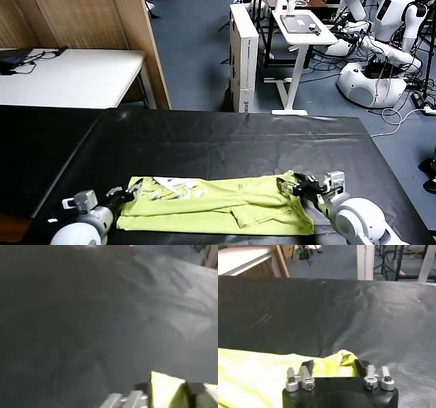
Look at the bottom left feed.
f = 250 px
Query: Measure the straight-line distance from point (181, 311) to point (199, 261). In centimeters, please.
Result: Best guess: 293.0 centimeters.
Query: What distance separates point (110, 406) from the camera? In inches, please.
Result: The camera is 7.2 inches from point (110, 406).
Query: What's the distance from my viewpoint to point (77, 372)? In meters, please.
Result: 0.242 meters.
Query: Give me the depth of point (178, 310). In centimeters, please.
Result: It's about 35.0 centimeters away.
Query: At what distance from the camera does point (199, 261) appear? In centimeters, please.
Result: About 296.4 centimeters.
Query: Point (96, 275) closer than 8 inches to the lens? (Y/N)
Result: N
